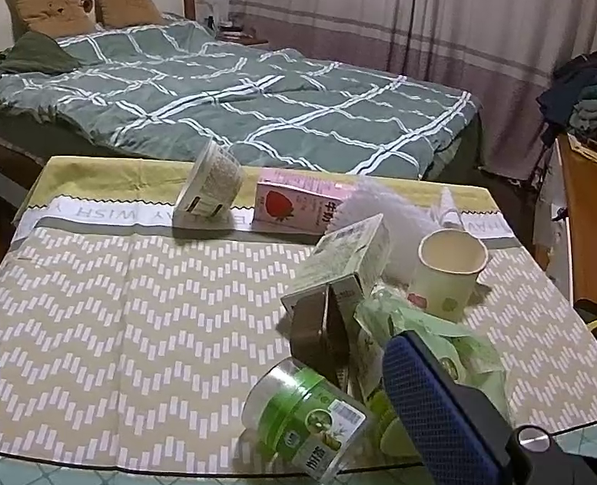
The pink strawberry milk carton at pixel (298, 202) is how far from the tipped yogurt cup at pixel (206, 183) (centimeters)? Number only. 10.5
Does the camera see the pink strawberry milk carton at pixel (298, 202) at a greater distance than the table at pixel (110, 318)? Yes.
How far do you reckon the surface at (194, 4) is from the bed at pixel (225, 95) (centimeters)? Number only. 192.6
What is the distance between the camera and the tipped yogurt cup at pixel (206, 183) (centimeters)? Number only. 48.3
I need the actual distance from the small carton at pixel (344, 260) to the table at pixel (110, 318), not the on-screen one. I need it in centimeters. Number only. 20.1
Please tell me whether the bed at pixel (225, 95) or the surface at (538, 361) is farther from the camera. bed at pixel (225, 95)
